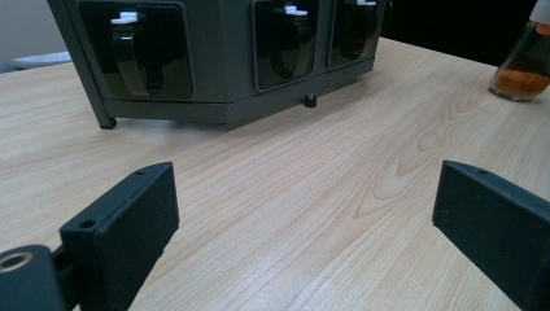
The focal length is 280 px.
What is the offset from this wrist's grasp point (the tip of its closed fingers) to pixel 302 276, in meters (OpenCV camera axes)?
(0.007, 0.065, 0.055)

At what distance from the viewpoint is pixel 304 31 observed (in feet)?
0.853

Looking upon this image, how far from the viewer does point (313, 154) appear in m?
0.273

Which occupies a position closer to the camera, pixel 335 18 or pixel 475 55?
pixel 335 18

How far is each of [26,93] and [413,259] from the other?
1.503 feet

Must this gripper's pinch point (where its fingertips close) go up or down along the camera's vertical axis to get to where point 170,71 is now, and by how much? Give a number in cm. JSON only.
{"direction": "up", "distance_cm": 8.1}

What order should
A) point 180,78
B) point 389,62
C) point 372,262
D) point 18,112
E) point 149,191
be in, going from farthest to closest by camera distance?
point 389,62 → point 18,112 → point 180,78 → point 372,262 → point 149,191

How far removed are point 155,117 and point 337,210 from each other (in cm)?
19.8

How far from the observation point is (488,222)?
7.8 cm

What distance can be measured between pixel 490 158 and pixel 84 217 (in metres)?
0.343

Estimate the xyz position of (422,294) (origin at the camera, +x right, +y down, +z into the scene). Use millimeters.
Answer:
(85, 81, 162)

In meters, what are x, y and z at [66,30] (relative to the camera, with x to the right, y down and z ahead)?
(-0.175, -0.106, 0.235)

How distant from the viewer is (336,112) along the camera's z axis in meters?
0.352

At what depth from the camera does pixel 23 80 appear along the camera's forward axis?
0.381 metres

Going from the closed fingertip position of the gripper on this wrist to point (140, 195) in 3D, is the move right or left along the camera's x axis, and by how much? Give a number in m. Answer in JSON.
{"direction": "left", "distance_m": 0.045}

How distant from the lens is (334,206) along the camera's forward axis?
21.7 cm

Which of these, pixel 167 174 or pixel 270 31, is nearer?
pixel 167 174

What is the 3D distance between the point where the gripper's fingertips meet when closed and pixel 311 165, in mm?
148

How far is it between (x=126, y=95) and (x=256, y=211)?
0.556 feet

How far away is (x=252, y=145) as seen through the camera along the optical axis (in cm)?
28.1

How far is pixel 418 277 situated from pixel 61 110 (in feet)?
1.263

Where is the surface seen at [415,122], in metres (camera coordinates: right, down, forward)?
(0.171, -0.041, 0.341)

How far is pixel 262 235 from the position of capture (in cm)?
19.1

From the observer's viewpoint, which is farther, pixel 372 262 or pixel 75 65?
pixel 75 65

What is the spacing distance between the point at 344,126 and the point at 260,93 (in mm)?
106

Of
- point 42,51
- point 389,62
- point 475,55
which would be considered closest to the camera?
point 389,62

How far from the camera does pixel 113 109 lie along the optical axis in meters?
0.280
